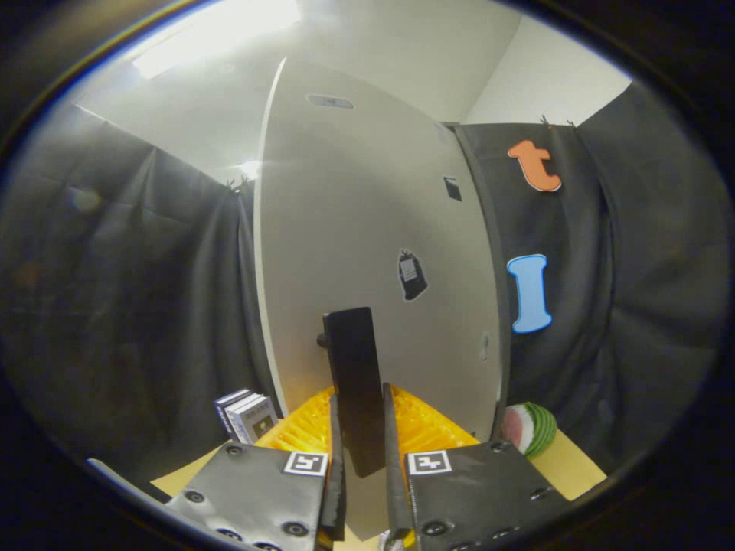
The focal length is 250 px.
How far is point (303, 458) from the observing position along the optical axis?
6.1 cm

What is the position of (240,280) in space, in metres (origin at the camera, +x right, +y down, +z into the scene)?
(-0.563, 0.020, 1.010)

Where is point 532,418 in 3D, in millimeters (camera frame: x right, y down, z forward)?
(468, 460, 478)

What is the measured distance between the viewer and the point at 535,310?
71.4 centimetres

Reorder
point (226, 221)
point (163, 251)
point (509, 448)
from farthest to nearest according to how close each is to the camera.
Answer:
1. point (226, 221)
2. point (163, 251)
3. point (509, 448)

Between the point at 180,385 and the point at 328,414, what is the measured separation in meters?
0.887

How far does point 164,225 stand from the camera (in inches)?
26.48

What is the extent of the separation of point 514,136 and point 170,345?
1554mm

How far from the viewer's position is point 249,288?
3.217 ft

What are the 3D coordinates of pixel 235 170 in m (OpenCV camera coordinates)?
(-0.748, -0.693, 1.166)

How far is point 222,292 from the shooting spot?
0.910 metres

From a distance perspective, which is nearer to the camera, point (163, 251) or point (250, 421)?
point (250, 421)

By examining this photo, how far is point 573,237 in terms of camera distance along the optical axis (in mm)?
648

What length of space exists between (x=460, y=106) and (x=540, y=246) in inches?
73.73

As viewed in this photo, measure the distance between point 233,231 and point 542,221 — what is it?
50.11 inches

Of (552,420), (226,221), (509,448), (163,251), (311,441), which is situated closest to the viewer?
(509,448)

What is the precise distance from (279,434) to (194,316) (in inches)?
35.81

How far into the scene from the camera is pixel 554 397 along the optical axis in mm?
654

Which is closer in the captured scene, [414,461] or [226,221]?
[414,461]

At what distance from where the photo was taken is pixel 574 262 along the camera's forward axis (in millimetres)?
649

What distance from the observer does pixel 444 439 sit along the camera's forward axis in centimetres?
7.9

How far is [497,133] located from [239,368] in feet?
4.969

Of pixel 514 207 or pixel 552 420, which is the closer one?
pixel 552 420
